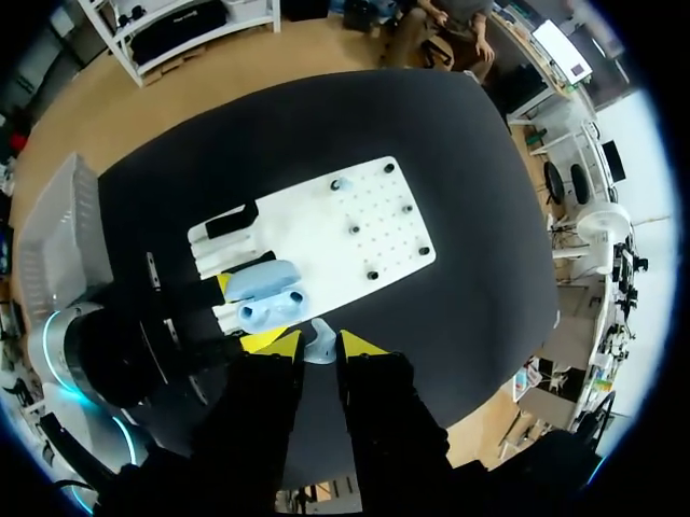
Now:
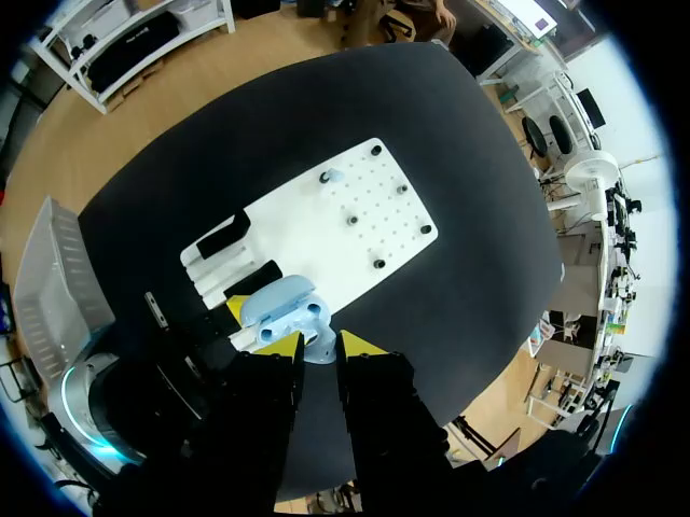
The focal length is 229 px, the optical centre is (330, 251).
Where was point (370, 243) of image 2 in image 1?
[367, 254]
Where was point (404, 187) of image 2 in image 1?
[410, 208]
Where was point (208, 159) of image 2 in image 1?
[231, 149]
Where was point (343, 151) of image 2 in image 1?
[358, 163]
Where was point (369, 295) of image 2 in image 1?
[358, 304]
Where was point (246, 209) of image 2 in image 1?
[257, 201]
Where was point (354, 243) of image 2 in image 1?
[352, 251]
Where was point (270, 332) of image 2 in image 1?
[250, 311]
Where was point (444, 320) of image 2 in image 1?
[428, 342]
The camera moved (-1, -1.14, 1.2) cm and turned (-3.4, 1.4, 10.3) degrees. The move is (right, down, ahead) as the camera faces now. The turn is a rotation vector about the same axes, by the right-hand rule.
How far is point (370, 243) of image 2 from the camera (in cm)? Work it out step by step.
Same point in image 1: (367, 254)
Lens distortion: small
With the camera's turn undone = (367, 254) rotated by (3.4, -1.4, -10.3) degrees = (360, 234)
Disparity in x = 360 - 370 = -10 px
Pixels from centre = 360 - 330 = 30 px
Depth = (focal length * move right - pixels from centre * move ahead) / disparity = (229 * (-1) - 30 * 1.2) / (-10) = (-229 - 36) / (-10) = -265 / (-10) = 26.5 cm
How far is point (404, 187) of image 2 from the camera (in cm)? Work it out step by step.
Same point in image 1: (410, 208)
Lens distortion: small
With the camera's turn undone = (410, 208) rotated by (3.4, -1.4, -10.3) degrees = (395, 181)
Disparity in x = 395 - 404 = -9 px, too small to triangulate
Depth ≈ 27.5 cm
